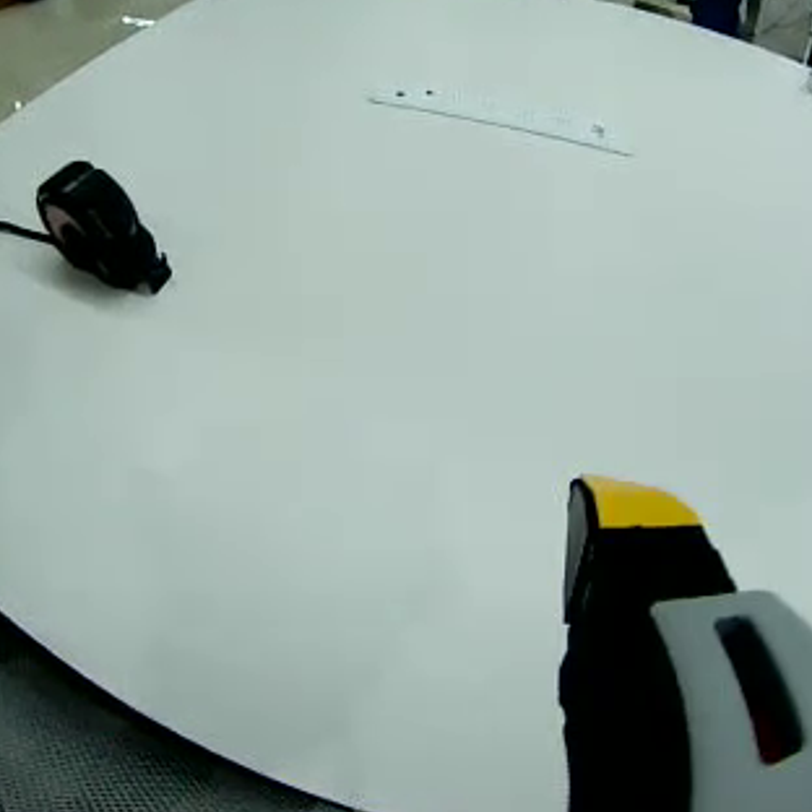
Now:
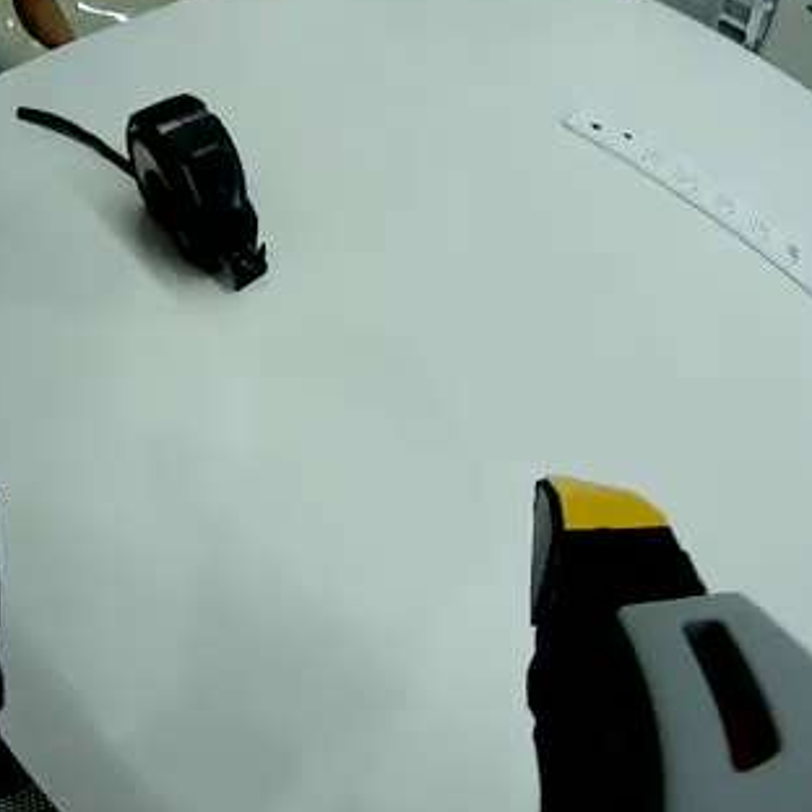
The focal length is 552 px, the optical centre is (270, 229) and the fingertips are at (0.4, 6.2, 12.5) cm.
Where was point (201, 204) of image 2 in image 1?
[111, 237]
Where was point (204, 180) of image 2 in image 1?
[108, 219]
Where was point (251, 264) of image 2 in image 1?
[158, 270]
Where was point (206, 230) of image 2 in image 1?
[119, 255]
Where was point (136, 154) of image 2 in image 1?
[50, 216]
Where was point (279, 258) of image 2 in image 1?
[179, 266]
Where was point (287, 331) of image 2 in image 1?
[208, 325]
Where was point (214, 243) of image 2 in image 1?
[128, 264]
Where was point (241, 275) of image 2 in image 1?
[154, 282]
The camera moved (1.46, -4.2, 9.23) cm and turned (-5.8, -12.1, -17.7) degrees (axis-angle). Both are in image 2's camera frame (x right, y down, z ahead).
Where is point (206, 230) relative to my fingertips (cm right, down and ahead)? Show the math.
Match in image 1: (119, 255)
Lens distortion: small
Corrected for the turn = (119, 255) rotated by (5.8, 12.1, 17.7) degrees = (245, 172)
Parallax in y = 172 - 230 = -58 px
Pixels from centre = 172 - 229 = -57 px
Depth = (focal length * move down - pixels from centre * move ahead) / parallax = (552 * (-4.2) - (-57) * 9.23) / (-58) = (-2318.4 - (-526.11)) / (-58) = -1792.29 / (-58) = 30.9 cm
Right of the camera = (x - centre x) * depth / focal length = (206 - 270) * 30.9 / 552 = -3.6 cm
Down from the camera = (y - centre y) * depth / focal length = (230 - 229) * 30.9 / 552 = 0.1 cm
From the fingertips = (right, down, depth) - fingertips = (-3.6, 0.1, 30.9) - (0.4, 6.2, 12.5) = (-4.0, -6.1, 18.4) cm
Between the fingers? no
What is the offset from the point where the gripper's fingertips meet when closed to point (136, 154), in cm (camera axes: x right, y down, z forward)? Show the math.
Match in image 1: (50, 216)
Lens distortion: too large to triangulate
Depth by eye ≈ 32.4 cm
Right of the camera ≈ -8.1 cm
Down from the camera ≈ -4.5 cm
From the fingertips = (right, down, depth) - fingertips = (-8.1, -4.5, 32.4) - (0.4, 6.2, 12.5) = (-8.5, -10.7, 19.9) cm
Between the fingers? no
